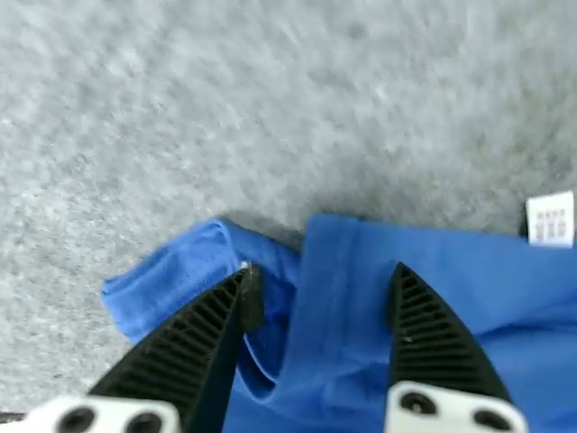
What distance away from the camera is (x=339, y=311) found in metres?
0.128

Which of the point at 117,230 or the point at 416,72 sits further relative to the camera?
the point at 117,230

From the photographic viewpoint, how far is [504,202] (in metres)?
0.135

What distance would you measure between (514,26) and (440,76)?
0.022 meters

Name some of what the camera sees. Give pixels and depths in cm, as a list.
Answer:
- small white tag (550, 218): 13.3 cm

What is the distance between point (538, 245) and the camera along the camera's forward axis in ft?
0.436

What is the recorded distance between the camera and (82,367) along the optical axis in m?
0.190

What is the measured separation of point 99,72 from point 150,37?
0.019 metres

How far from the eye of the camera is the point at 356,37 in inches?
4.45

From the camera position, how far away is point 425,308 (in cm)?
10.5

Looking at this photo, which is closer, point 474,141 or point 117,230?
point 474,141

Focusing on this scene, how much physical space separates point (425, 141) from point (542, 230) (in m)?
0.050

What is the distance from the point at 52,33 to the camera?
11.5 cm

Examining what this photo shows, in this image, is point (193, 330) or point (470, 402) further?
point (193, 330)

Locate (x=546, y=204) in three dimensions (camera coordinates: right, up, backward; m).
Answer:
(0.086, 0.002, -0.132)

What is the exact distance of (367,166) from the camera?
13.1 cm

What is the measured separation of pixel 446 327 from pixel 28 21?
0.447 ft

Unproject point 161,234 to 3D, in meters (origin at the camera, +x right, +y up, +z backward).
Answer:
(-0.042, -0.008, -0.150)
